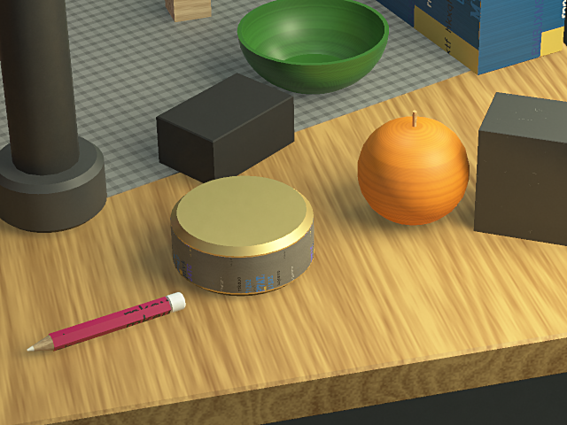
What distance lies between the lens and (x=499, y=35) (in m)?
1.24

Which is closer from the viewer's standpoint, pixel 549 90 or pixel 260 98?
pixel 260 98

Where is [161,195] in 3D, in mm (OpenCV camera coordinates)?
(-78, -11, 1125)

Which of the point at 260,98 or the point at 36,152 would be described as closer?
the point at 36,152

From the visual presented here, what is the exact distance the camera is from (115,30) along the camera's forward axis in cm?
131.7

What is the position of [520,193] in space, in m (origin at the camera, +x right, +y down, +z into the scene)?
(0.142, -0.011, 1.058)

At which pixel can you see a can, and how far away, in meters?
[242, 235], 1.021 meters

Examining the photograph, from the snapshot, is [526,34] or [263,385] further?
[526,34]

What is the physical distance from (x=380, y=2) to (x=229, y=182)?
32.8cm

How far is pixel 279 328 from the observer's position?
100.4cm

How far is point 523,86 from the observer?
1.24m

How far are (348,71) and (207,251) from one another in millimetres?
232

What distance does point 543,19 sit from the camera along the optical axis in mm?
1254

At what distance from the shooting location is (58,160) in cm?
107.7

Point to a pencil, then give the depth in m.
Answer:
(111, 323), 0.998 m

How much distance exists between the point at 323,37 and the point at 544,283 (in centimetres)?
31.7

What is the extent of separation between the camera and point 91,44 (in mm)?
1298

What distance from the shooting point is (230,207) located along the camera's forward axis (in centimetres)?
104.7

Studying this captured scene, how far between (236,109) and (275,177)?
0.167 ft
